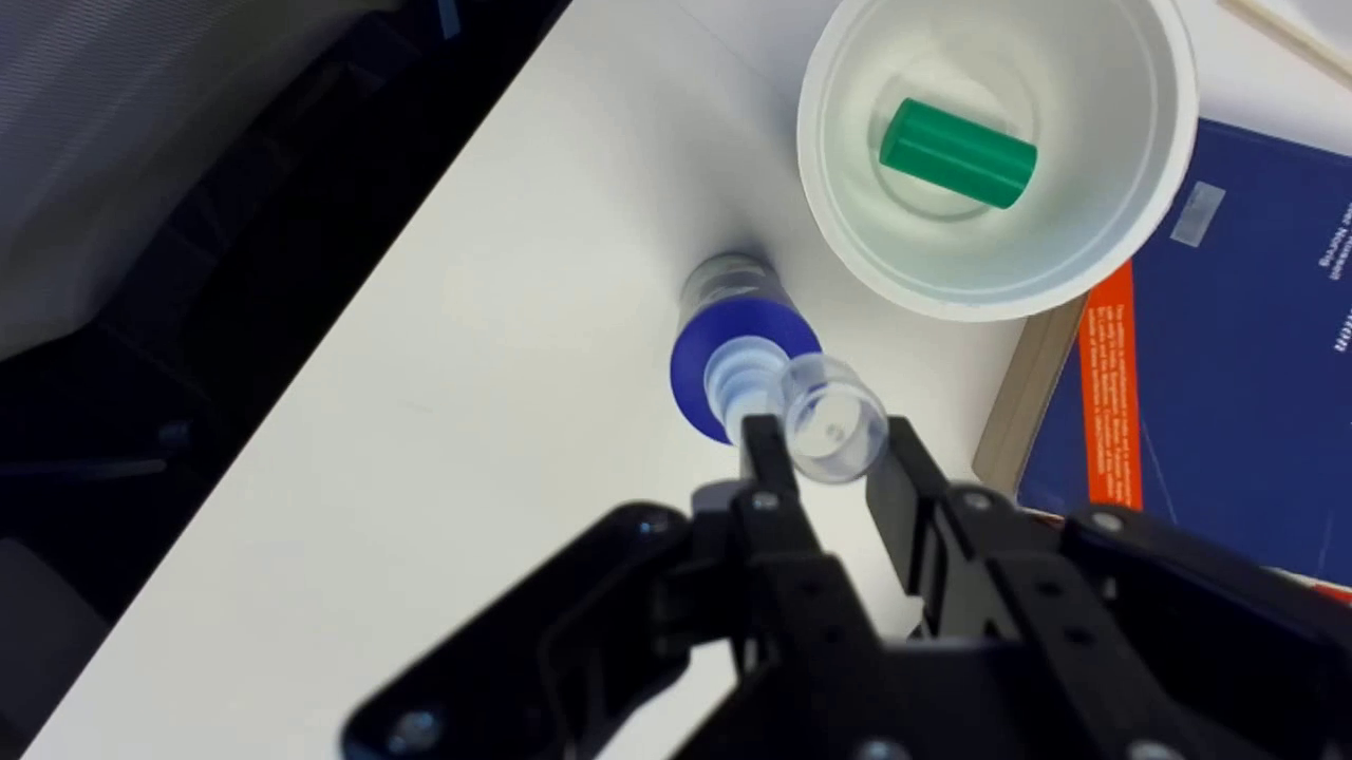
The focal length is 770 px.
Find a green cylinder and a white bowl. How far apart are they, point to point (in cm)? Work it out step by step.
Green cylinder: at (957, 153), depth ≈ 33.8 cm
White bowl: at (819, 170), depth ≈ 31.8 cm
Offset across the image ≈ 6.5 cm
Depth offset = 33.8 - 31.8 = 2.0 cm
Straight-line distance = sqrt(offset across the image^2 + depth offset^2) = sqrt(6.5^2 + 2.0^2) = 6.8 cm
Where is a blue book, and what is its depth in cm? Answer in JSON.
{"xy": [1246, 371], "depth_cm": 34.7}
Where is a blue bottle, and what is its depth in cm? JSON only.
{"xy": [692, 371], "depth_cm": 26.0}
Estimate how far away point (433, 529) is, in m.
0.422
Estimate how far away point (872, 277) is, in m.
0.327
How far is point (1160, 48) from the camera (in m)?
0.308
